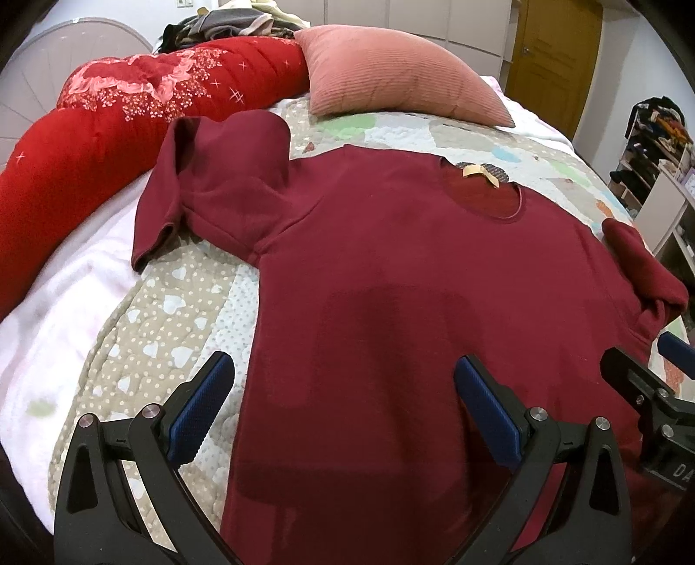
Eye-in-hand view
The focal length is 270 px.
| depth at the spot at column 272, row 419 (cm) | 11.5 |
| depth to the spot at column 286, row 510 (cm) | 8.8 |
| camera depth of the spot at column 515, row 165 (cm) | 31.2 |
